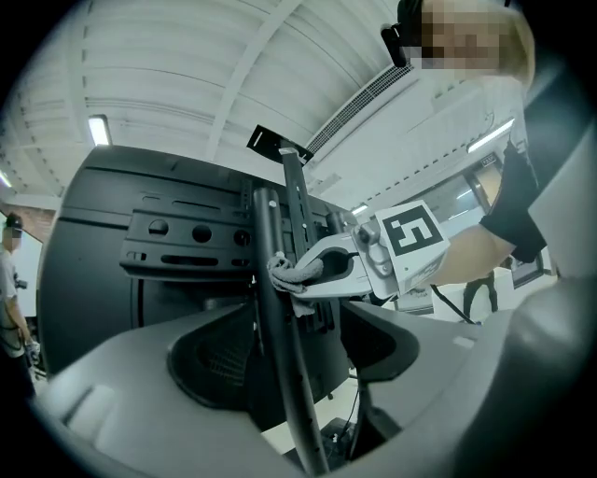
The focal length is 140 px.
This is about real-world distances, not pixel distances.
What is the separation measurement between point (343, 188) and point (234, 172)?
262.2cm

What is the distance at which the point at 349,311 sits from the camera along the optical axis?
3.10 inches

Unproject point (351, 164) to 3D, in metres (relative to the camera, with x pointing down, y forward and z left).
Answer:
(-0.936, 1.660, -0.679)

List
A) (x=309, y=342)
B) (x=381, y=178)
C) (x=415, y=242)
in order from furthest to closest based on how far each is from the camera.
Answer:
(x=381, y=178) → (x=309, y=342) → (x=415, y=242)

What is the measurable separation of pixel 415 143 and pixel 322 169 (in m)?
1.730

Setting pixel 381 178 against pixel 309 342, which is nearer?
pixel 309 342

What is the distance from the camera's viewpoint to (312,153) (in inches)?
21.32

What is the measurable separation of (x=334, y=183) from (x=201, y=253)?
2.385m

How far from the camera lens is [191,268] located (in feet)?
0.557

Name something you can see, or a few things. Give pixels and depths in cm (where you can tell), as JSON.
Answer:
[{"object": "pole", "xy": [284, 374]}, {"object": "cloth", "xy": [285, 275], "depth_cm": 15.7}]

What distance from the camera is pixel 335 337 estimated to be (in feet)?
1.117

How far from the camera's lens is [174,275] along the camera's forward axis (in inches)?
6.38

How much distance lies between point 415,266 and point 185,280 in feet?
0.953

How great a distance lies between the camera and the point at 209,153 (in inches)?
51.44

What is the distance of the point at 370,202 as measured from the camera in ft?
10.992

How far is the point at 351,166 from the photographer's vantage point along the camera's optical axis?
1.693 metres

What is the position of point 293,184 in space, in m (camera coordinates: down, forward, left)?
(-0.144, 0.375, 0.016)

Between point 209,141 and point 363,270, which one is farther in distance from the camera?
point 209,141
